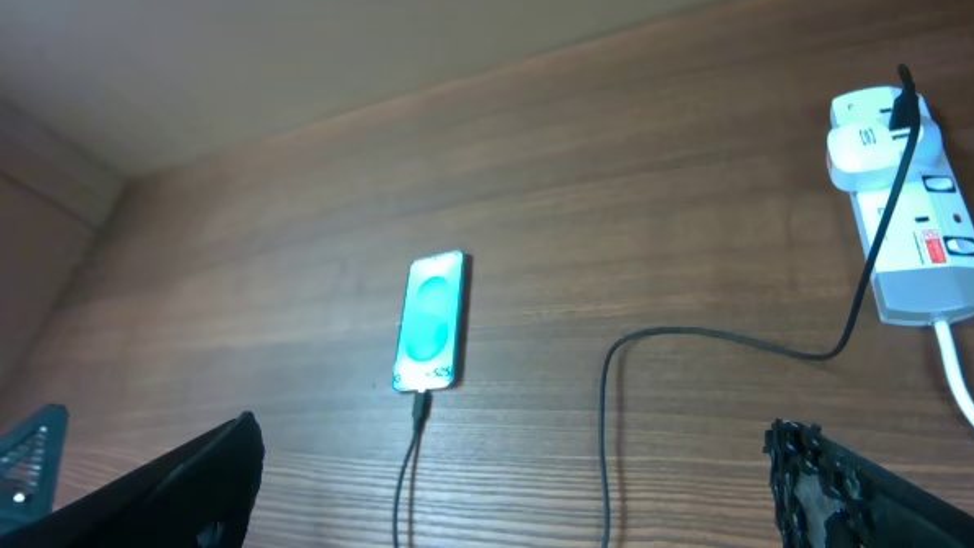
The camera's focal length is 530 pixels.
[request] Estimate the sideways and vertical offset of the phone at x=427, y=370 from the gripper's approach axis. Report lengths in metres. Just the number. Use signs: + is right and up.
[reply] -0.087, -0.236
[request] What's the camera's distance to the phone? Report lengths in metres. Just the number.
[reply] 0.497
